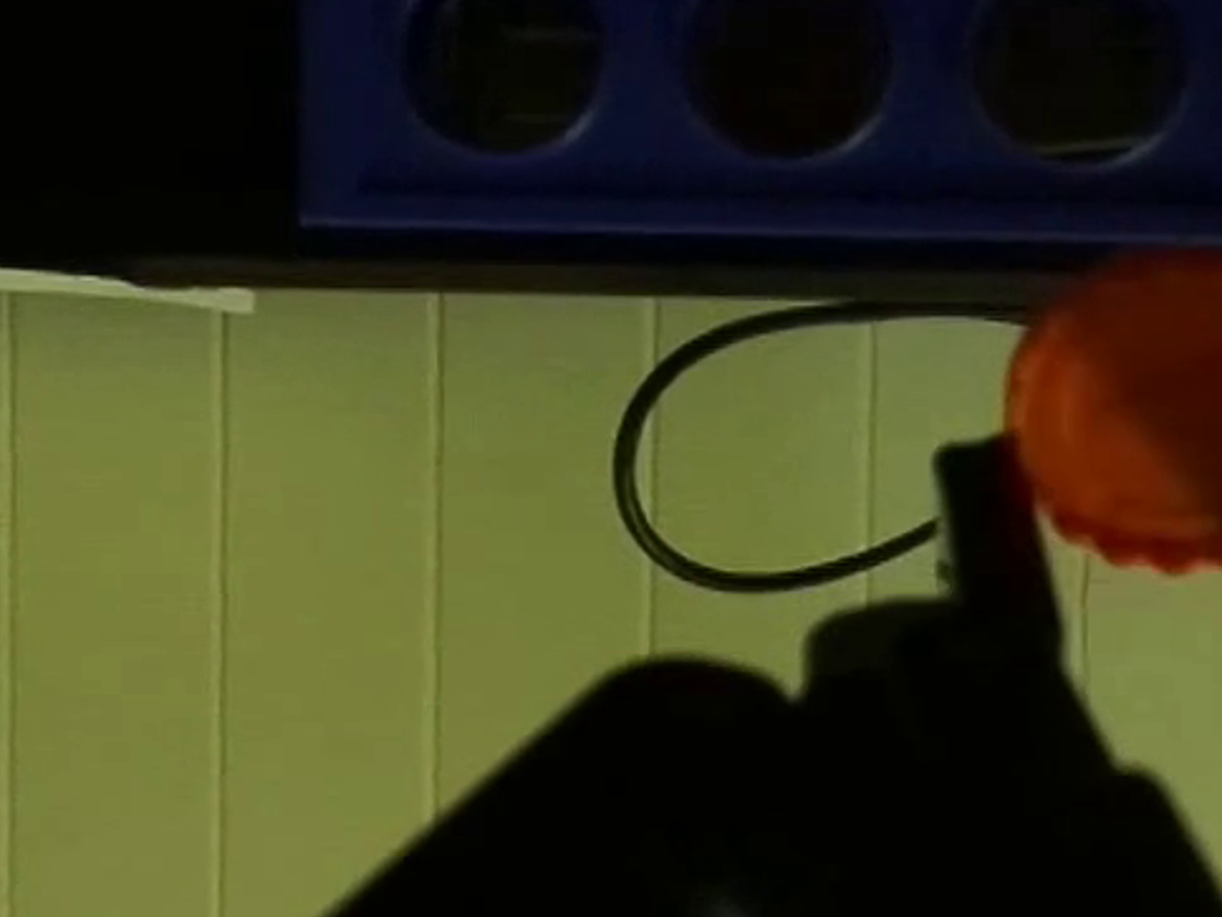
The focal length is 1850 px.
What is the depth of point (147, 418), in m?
0.71
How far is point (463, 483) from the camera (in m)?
0.70
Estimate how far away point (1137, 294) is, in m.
0.16
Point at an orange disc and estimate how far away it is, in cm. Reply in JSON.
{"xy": [1180, 382], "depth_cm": 16.0}
